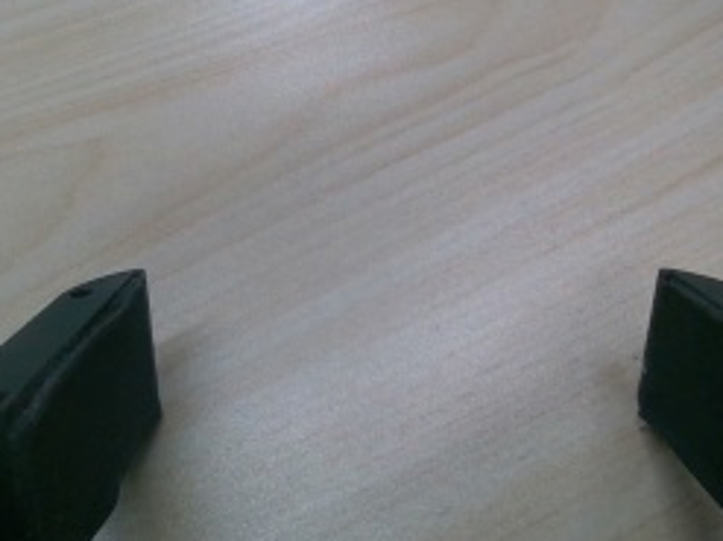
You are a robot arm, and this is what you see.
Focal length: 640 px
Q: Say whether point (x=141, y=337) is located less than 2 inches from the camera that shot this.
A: Nope.
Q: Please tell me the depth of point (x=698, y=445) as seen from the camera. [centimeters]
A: 8.5 centimeters.
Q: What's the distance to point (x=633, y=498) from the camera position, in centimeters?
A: Somewhere near 10.3 centimeters.
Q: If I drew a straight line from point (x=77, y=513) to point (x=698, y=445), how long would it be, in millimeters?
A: Somewhere around 77 millimeters.
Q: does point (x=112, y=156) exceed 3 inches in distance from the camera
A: Yep.
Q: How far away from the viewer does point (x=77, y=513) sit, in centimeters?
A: Roughly 6.7 centimeters from the viewpoint.
